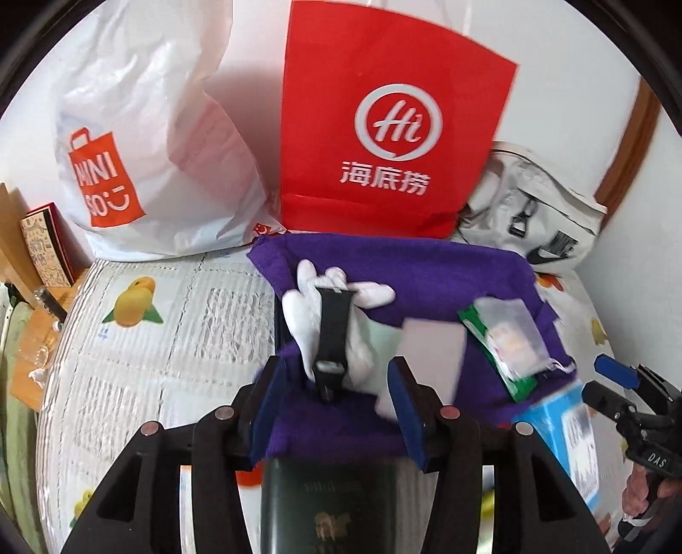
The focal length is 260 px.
Is the purple towel at pixel (426, 272) more in the foreground than the tablecloth at pixel (149, 341)? True or false?

False.

Is the pale card at pixel (430, 341) more in the foreground than the dark booklet at pixel (327, 503)? True or false?

False.

Is the black strap at pixel (327, 315) more in the foreground than the grey Nike bag at pixel (533, 213)? True or false?

True.

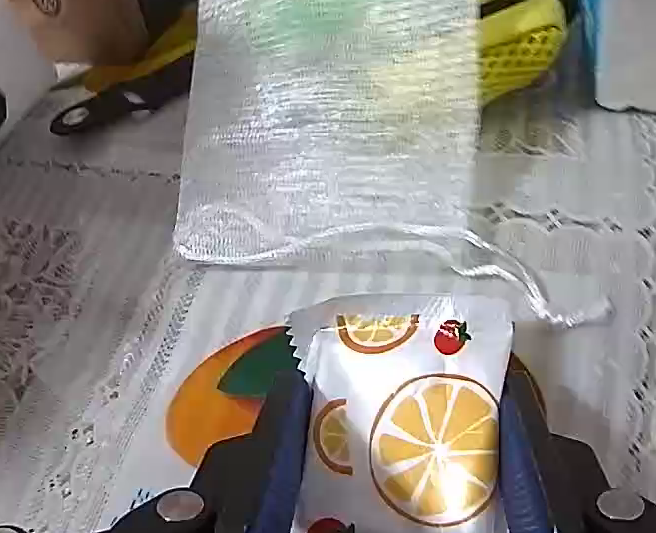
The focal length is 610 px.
Is the fruit-print packet at pixel (408, 453) more in the foreground than the point at (20, 77)? True or false?

True.

Is the point at (77, 214) more in the foreground than the point at (422, 472)? True or false?

False.

Is the point at (63, 225) more in the foreground than the point at (542, 226)? True or false?

False.

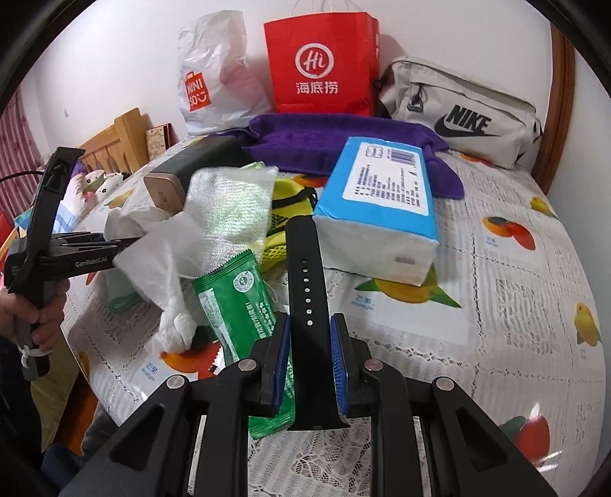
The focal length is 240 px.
Is the grey pouch at pixel (458, 110) more in the foreground than the white plastic bag at pixel (214, 84)? True or false?

True.

Is the blue tissue pack at pixel (382, 206) more in the foreground than the black watch strap at pixel (307, 282)? True or false?

False.

Is the red paper bag at pixel (316, 64) more in the foreground than the green packet at pixel (244, 298)? True or false?

False.

